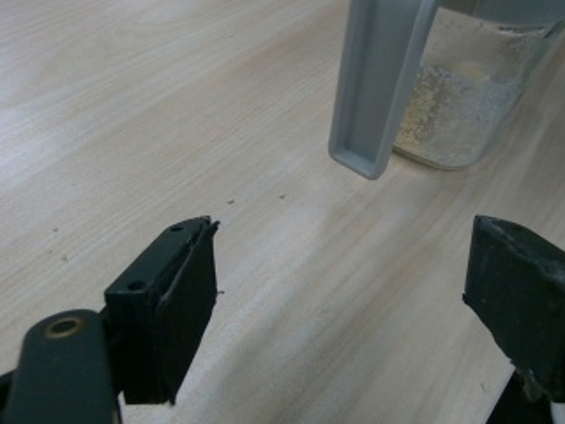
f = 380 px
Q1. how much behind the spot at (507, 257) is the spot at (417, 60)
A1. 25 millimeters

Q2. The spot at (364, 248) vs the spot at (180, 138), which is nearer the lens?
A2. The spot at (364, 248)

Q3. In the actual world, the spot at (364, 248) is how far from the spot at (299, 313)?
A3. 36 millimeters

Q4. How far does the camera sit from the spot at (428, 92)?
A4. 137 millimeters

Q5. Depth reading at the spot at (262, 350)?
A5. 126 millimeters

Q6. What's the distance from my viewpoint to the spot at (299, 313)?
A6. 132 millimeters

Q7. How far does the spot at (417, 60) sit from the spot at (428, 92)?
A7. 40 millimeters

